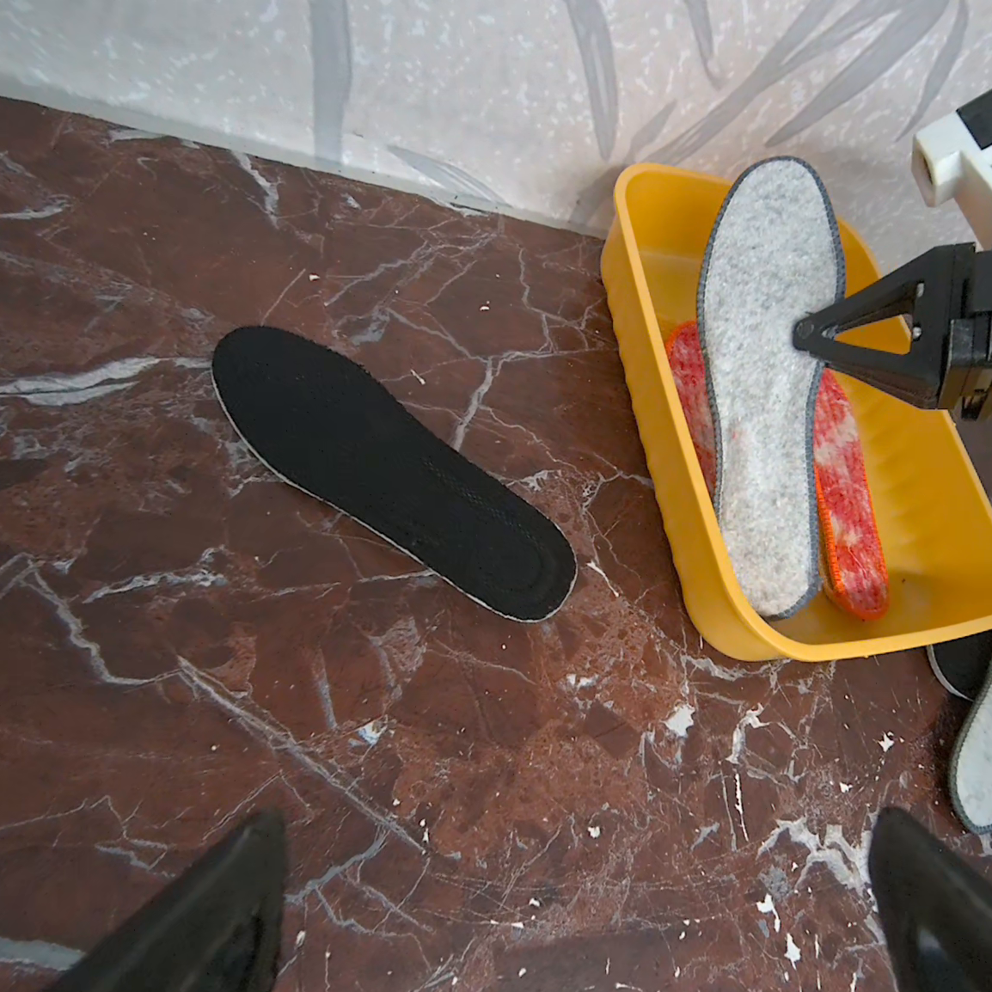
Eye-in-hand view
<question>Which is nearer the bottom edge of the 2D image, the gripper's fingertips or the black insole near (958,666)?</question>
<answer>the gripper's fingertips</answer>
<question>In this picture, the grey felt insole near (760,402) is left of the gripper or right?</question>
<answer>right</answer>
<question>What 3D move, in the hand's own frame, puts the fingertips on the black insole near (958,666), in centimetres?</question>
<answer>right 28.0 cm, down 20.3 cm, forward 27.3 cm</answer>
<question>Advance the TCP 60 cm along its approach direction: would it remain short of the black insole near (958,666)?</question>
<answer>no</answer>
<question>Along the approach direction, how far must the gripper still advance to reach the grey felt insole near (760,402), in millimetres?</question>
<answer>around 262 mm</answer>
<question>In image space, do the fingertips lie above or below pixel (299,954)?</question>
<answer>above</answer>
